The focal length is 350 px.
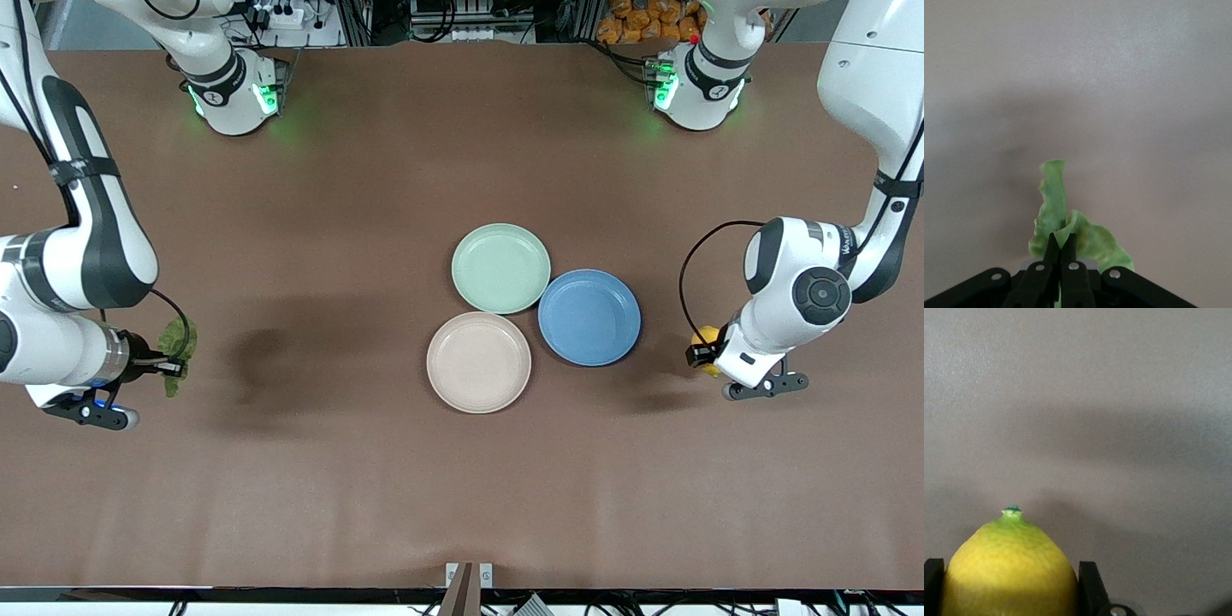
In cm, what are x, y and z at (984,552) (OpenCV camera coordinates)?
(-3.7, 3.5, 13.5)

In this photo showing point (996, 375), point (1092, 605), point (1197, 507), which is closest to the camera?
point (1092, 605)

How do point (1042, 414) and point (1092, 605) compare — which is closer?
point (1092, 605)

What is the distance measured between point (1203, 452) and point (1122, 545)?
0.072 m

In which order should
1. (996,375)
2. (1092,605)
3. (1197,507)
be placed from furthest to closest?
(1197,507) → (996,375) → (1092,605)

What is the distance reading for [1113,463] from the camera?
206mm

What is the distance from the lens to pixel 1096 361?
194 mm

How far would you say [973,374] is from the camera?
0.189 meters

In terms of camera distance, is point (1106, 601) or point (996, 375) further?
point (996, 375)

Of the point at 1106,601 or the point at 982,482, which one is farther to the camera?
the point at 982,482

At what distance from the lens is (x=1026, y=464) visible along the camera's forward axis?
0.660 feet

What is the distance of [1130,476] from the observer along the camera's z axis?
0.682 ft

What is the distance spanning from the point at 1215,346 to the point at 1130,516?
0.346 ft

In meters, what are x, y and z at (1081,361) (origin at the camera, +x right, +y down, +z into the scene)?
(0.001, -0.055, 0.193)

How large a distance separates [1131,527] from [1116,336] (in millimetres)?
109

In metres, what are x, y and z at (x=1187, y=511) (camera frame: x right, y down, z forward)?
(0.063, 0.029, 0.215)

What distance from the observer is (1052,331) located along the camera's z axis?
0.189 metres

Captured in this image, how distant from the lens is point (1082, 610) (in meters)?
0.137

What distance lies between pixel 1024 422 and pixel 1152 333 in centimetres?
8.5

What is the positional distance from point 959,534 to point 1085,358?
12.6cm

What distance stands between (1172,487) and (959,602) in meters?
0.135

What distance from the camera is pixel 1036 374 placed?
19.2 cm

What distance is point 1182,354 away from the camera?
7.78 inches
